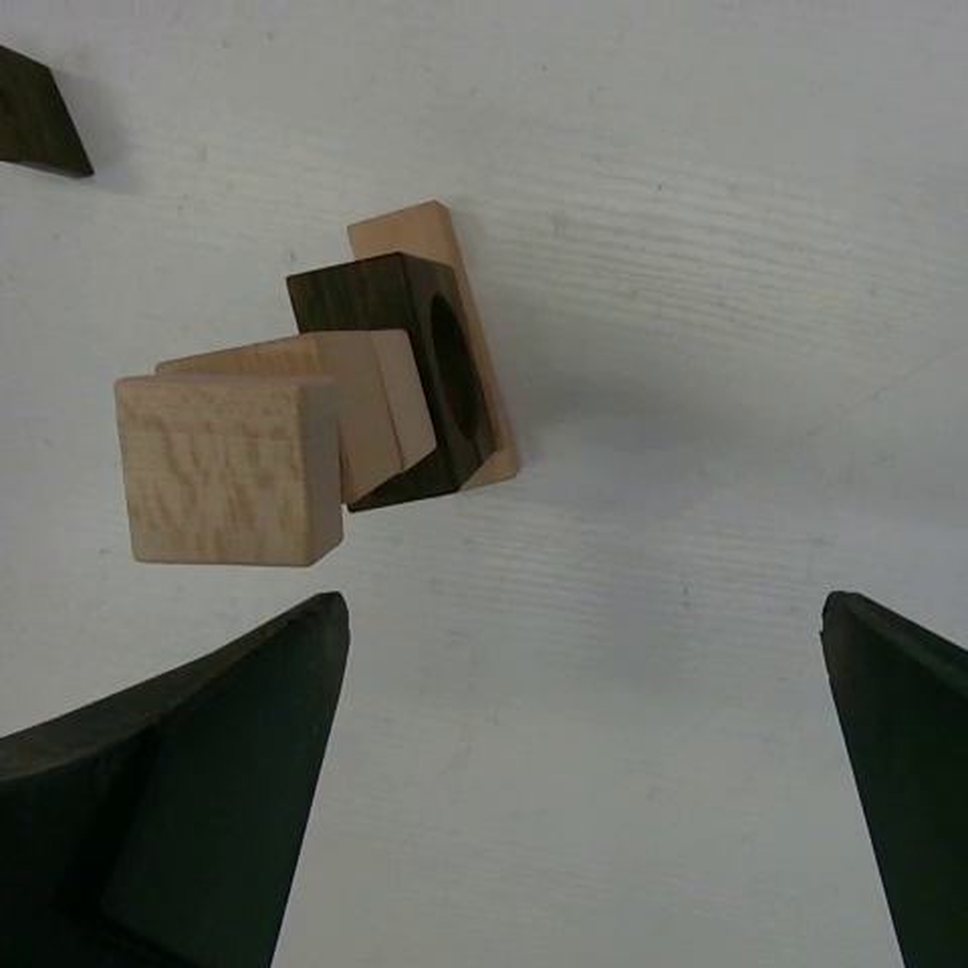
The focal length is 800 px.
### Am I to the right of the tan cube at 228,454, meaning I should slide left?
yes

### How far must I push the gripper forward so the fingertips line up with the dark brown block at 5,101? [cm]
14.6 cm

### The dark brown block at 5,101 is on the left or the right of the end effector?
left

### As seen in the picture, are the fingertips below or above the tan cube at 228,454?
below

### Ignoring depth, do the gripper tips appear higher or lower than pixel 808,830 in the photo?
higher

